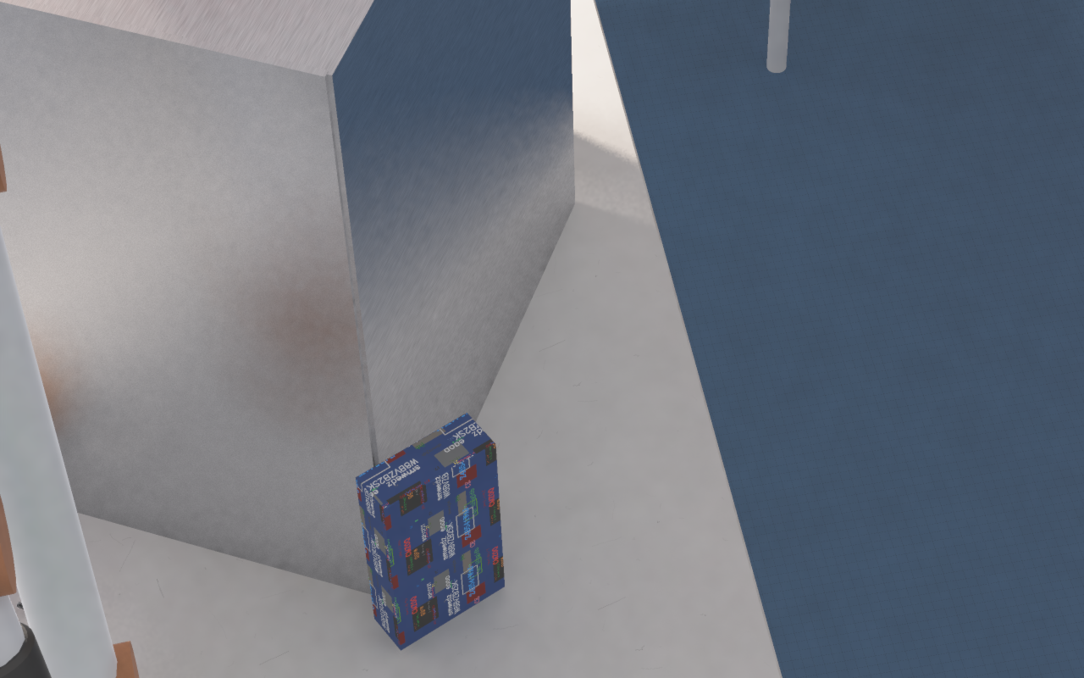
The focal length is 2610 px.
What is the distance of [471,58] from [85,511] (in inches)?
20.18

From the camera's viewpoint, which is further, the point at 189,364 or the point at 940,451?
the point at 940,451

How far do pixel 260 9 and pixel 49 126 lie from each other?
0.187 metres

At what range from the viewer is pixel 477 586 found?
2.026 m

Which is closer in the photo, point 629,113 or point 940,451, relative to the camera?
point 940,451

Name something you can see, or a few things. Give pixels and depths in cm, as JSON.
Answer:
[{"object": "box", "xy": [432, 530], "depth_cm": 193.2}]

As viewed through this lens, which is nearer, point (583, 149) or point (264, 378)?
point (264, 378)

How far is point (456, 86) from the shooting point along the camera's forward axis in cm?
187.3

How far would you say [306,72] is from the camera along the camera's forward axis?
161.0cm

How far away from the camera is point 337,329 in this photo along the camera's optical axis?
1.801 metres

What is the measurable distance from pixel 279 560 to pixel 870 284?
5.185 ft

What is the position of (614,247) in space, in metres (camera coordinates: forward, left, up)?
(2.278, -0.063, 0.080)

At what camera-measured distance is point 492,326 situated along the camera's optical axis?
7.007ft

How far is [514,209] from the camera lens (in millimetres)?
2113

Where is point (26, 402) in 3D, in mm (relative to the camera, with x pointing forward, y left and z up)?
(1608, 317, -39)

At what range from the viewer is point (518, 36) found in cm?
199.9

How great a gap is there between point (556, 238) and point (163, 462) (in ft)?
1.459

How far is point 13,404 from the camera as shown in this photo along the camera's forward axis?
5.251 ft
